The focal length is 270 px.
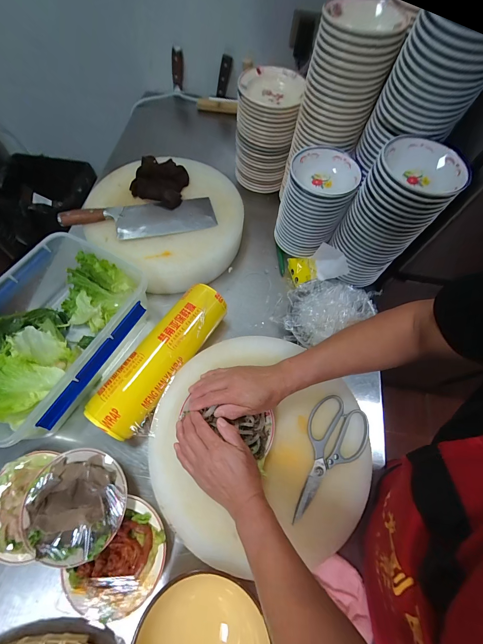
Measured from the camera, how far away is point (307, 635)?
0.236 metres

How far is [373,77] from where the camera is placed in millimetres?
472

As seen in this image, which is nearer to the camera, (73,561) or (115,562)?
(73,561)

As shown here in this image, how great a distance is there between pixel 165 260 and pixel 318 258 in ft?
1.083

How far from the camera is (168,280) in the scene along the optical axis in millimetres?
567

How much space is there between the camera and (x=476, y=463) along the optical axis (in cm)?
19.5

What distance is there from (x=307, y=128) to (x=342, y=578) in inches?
29.44

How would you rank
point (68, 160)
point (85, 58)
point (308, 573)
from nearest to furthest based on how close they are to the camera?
point (308, 573)
point (85, 58)
point (68, 160)

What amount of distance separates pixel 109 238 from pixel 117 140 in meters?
0.750

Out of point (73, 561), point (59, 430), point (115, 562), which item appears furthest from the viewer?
point (59, 430)

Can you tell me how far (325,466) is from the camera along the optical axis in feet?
1.371

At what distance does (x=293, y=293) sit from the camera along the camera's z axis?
1.920ft

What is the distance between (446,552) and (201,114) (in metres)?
1.070

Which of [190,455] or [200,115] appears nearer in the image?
[190,455]

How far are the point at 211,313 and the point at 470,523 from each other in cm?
42.9

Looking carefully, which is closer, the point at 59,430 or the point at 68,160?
the point at 59,430

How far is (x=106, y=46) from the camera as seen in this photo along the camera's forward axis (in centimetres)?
75.2

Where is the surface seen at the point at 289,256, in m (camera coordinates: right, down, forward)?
(0.112, -0.154, 0.660)

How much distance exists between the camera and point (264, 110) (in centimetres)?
52.9

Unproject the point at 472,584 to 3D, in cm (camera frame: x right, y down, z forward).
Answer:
(14.0, 16.1, 16.7)

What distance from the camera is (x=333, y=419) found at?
1.486 feet

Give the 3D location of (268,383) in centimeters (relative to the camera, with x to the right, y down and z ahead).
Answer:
(3.9, 9.4, 40.9)

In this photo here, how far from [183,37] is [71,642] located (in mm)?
1083
